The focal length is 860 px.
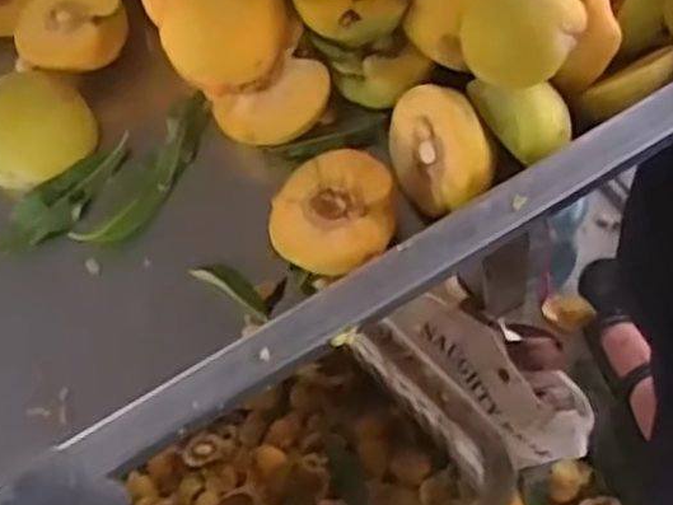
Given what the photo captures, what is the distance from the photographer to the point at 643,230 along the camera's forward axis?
17.62 inches

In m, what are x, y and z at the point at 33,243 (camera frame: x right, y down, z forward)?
(-0.163, -0.005, 0.477)

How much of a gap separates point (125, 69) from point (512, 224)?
240 mm

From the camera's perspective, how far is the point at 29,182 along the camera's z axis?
0.483 metres

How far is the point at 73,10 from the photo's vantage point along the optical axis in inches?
19.20

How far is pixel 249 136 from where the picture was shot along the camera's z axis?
0.453 metres

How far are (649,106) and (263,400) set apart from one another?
1.581 ft

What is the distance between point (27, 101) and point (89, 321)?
0.129m

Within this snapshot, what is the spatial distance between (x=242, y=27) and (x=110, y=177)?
0.115 m

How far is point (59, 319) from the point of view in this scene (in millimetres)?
455

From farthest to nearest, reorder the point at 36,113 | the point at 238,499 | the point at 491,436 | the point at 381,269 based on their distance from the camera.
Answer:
the point at 238,499
the point at 491,436
the point at 36,113
the point at 381,269

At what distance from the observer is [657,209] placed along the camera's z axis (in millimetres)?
435

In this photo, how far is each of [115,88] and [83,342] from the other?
143 mm

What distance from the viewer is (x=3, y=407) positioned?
1.462ft

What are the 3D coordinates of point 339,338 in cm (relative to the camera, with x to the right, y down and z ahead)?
(0.1, 3.8, 37.9)

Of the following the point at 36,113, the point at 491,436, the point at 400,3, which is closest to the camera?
the point at 400,3

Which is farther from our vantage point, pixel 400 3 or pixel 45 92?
pixel 45 92

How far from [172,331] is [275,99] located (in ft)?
0.427

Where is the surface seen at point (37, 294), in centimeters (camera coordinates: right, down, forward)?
(-15.7, 2.2, 46.5)

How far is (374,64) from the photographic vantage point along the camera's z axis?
440 mm

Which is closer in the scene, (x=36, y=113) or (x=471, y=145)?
(x=471, y=145)

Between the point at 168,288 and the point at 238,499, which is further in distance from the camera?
the point at 238,499

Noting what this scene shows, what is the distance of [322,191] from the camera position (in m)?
0.424
